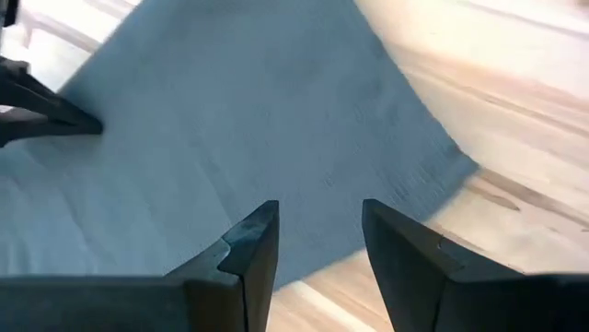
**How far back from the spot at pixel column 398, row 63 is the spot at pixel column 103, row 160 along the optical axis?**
about 9.6 centimetres

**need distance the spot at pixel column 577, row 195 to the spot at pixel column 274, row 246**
about 17.9 centimetres

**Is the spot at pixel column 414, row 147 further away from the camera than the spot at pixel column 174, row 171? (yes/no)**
no

